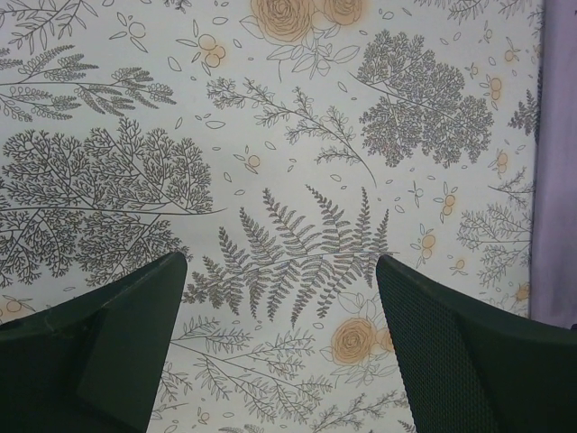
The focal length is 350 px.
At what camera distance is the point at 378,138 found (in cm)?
24.7

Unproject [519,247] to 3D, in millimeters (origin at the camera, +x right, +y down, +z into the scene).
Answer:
(216, 25, 317)

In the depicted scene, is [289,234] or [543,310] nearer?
[289,234]

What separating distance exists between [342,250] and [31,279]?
192 millimetres

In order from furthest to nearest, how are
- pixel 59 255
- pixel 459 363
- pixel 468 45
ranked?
1. pixel 468 45
2. pixel 59 255
3. pixel 459 363

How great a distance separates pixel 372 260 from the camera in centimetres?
26.6

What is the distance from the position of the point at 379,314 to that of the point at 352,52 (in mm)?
192

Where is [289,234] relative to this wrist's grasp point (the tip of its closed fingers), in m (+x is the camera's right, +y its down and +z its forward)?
(0.007, -0.008, 0.089)

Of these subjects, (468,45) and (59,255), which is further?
(468,45)

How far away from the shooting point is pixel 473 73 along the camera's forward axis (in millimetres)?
263

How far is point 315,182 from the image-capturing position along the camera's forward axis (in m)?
0.24

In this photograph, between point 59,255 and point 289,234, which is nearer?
point 59,255

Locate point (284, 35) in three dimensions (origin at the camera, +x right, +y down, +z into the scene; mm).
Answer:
(2, -111, 212)

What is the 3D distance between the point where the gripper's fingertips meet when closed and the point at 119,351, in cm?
7.2

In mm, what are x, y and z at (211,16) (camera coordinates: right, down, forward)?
(-39, -114, 197)

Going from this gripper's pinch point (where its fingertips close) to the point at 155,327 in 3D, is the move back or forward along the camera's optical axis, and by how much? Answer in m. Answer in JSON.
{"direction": "back", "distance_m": 0.032}

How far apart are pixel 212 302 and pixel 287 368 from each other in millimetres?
80

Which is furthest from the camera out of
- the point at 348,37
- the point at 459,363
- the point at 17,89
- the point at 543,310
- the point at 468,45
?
the point at 543,310

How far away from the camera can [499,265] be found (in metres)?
0.31

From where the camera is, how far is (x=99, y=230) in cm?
19.9

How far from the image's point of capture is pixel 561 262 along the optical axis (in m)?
0.34

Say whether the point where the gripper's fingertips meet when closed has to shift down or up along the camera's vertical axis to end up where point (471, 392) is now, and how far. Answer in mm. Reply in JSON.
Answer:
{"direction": "down", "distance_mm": 19}

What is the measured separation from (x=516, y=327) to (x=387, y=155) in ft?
0.64

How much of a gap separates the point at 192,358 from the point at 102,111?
0.16m

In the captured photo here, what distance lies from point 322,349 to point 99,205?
18.4 centimetres

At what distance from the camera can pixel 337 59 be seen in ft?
0.74

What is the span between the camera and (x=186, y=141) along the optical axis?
205mm
